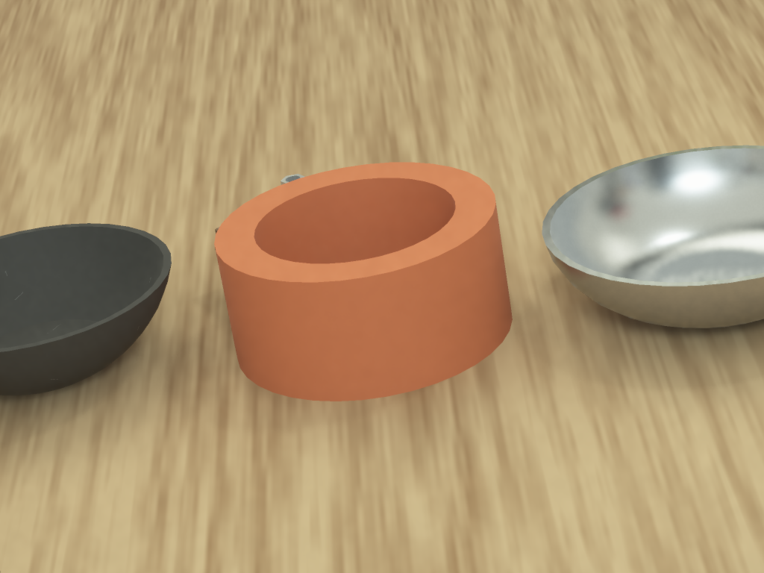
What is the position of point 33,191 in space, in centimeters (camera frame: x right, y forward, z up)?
(-16.2, 105.4, 4.4)

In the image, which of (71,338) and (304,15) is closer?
(71,338)

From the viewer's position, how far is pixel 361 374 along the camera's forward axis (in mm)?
812

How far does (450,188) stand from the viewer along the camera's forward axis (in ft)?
2.811

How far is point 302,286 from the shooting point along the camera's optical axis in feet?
2.628

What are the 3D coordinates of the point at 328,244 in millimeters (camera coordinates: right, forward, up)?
(-21, 887, 16)

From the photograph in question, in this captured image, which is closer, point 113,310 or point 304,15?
point 113,310

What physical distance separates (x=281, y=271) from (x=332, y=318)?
0.084ft

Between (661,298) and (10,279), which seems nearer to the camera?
(661,298)

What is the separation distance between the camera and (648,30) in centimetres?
112.5

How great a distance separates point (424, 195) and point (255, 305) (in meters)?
0.091

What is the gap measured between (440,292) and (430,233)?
7.2cm

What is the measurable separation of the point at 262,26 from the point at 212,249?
292 mm

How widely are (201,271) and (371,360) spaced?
15.3cm

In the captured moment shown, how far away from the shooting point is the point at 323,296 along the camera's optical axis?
2.626ft

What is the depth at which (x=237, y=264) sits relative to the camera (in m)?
0.823

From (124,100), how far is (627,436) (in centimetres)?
46.4

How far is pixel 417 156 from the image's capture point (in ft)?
3.349

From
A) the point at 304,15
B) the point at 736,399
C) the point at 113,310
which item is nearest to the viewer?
the point at 736,399

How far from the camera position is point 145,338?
892 millimetres

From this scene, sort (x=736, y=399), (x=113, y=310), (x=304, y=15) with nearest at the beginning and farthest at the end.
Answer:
(x=736, y=399), (x=113, y=310), (x=304, y=15)

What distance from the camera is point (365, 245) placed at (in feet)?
2.920

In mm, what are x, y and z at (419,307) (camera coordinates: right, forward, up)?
(13, 806, -8)
